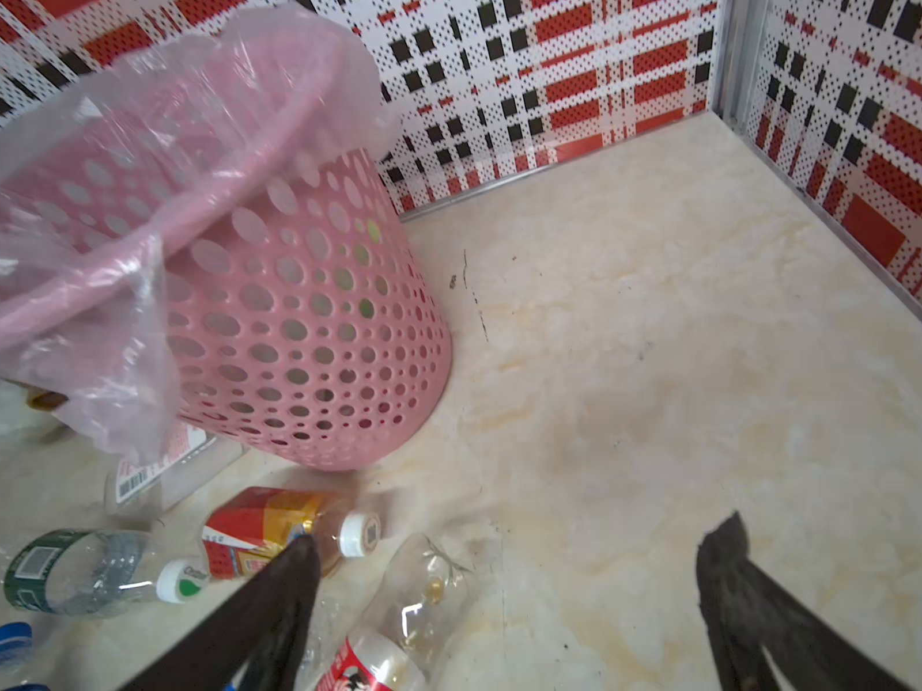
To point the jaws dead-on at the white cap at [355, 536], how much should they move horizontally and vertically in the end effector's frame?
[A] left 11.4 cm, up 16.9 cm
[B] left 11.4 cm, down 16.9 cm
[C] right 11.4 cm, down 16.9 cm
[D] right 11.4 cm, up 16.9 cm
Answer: [B] left 11.4 cm, down 16.9 cm
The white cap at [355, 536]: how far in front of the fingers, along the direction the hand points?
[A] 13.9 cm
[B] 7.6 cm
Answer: [A] 13.9 cm
